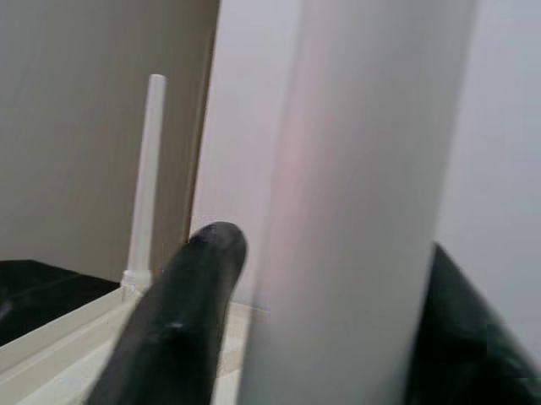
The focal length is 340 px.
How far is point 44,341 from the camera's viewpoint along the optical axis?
0.436 metres

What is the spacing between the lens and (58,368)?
410 mm

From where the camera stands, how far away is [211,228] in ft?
0.291

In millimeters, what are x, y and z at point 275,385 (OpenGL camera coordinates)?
(1, -35, -62)

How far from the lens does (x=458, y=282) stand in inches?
2.48

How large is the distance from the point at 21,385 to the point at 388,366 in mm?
462

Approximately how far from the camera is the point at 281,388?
6.2cm

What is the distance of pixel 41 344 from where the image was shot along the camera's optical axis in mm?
430

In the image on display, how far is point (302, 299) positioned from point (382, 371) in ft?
0.060

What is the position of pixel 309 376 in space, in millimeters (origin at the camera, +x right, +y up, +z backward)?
(7, -32, -60)

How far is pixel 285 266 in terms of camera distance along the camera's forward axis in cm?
6.4

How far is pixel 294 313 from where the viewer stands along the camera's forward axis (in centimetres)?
6.2

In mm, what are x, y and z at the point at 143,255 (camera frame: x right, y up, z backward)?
(-232, -107, -620)

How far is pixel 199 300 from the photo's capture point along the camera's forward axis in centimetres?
6.4
